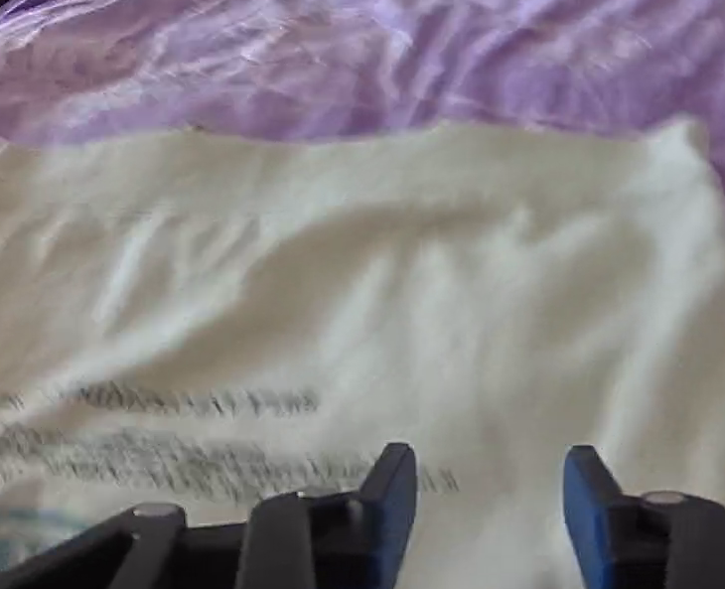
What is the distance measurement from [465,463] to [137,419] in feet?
0.44

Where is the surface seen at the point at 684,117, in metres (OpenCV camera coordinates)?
(0.172, -0.096, 0.370)

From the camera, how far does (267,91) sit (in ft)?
1.54

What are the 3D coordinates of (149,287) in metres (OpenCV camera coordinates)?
(-0.107, -0.003, 0.364)

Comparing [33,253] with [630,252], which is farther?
[33,253]

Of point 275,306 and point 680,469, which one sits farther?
point 275,306

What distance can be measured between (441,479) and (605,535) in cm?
15.4

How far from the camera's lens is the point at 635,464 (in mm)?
222

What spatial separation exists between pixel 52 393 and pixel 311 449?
131 millimetres

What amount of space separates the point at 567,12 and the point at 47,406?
1.292ft

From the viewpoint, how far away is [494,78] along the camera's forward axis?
42.2 cm

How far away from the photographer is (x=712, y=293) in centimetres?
26.2

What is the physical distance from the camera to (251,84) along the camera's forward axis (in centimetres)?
48.0

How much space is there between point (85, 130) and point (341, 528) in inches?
18.42

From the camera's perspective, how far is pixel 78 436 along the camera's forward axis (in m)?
0.29

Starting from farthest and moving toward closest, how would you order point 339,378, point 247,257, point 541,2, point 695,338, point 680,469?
point 541,2 > point 247,257 > point 339,378 > point 695,338 > point 680,469

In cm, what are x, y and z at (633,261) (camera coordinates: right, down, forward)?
(10.5, -1.3, 27.9)

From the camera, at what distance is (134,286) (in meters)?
0.37

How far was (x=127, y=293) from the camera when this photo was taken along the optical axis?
0.36m

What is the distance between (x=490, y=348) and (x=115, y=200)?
262 millimetres

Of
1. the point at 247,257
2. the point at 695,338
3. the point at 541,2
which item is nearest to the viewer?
the point at 695,338

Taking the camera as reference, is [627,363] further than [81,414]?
No

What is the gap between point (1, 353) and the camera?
34.5 cm
